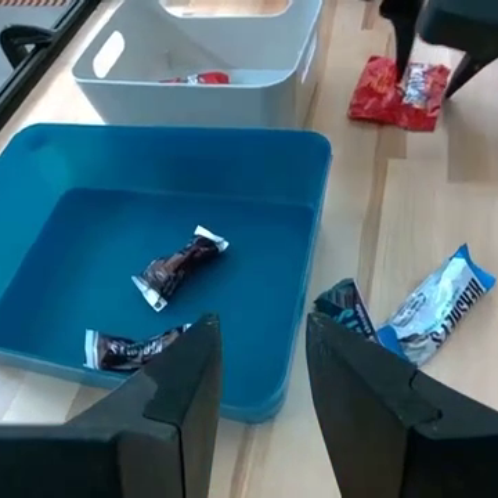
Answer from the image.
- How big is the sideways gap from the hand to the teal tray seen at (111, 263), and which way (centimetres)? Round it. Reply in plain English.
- 10 cm to the left, approximately.
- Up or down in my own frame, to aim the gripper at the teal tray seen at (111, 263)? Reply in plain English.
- You'd move down.
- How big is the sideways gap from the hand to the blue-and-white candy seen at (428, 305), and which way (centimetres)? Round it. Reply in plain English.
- 11 cm to the right, approximately.
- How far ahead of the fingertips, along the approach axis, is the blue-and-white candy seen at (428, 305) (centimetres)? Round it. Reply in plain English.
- 15 cm along the approach axis.
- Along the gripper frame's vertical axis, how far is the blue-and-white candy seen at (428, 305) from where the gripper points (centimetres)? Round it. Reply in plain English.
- It's 7 cm down.
